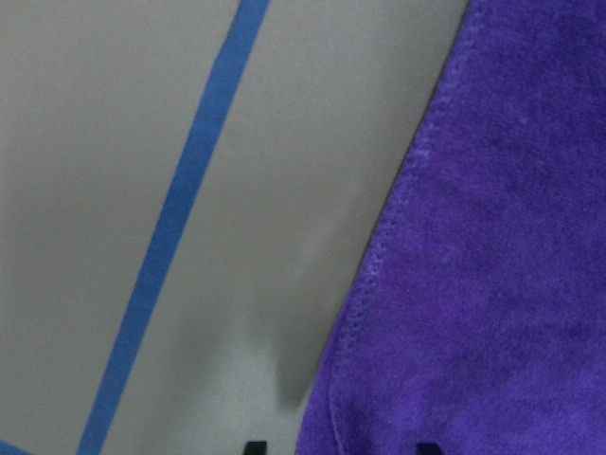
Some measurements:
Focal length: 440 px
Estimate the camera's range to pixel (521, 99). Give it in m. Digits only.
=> 0.132
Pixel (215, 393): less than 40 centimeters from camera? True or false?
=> true
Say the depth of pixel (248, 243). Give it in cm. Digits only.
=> 15.8
